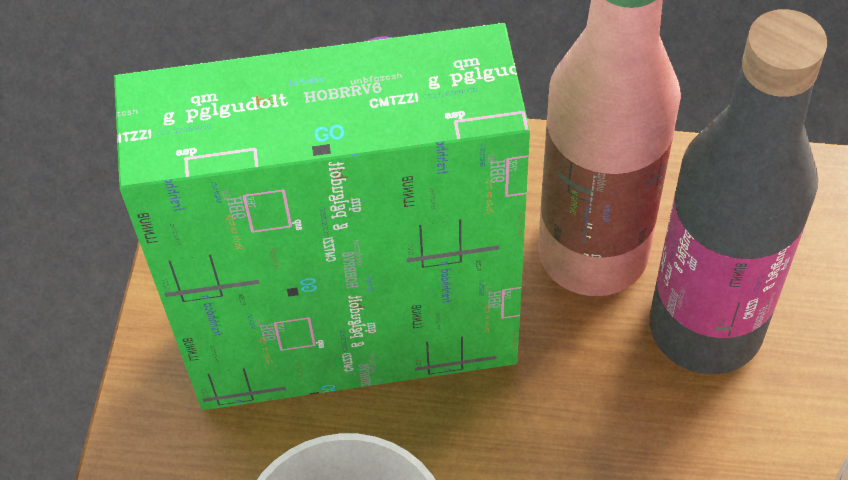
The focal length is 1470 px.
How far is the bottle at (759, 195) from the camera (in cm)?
62.7
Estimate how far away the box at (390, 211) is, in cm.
61.4
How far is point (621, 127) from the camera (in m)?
0.653
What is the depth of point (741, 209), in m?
0.627
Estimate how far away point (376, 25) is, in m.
2.023
